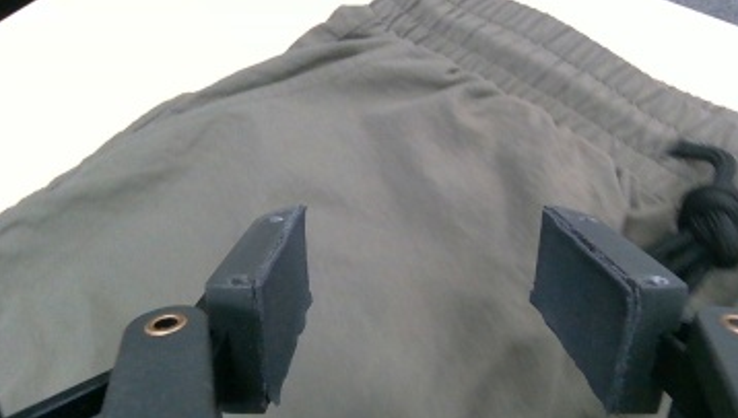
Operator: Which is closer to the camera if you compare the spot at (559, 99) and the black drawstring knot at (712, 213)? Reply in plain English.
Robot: From the camera's viewpoint, the closer of the spot at (559, 99) and the black drawstring knot at (712, 213) is the black drawstring knot at (712, 213).
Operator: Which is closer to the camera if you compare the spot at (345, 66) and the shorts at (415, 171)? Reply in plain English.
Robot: From the camera's viewpoint, the closer of the spot at (345, 66) and the shorts at (415, 171) is the shorts at (415, 171).
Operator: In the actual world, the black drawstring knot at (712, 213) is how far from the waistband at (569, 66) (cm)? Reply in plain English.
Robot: distance from the black drawstring knot at (712, 213) to the waistband at (569, 66) is roughly 9.8 centimetres
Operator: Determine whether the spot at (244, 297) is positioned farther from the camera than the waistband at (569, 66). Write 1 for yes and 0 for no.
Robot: 0
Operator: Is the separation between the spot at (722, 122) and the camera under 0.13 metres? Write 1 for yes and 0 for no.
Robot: 0
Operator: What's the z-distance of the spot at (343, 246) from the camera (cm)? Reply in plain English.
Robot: The spot at (343, 246) appears at a camera distance of 18.6 centimetres.
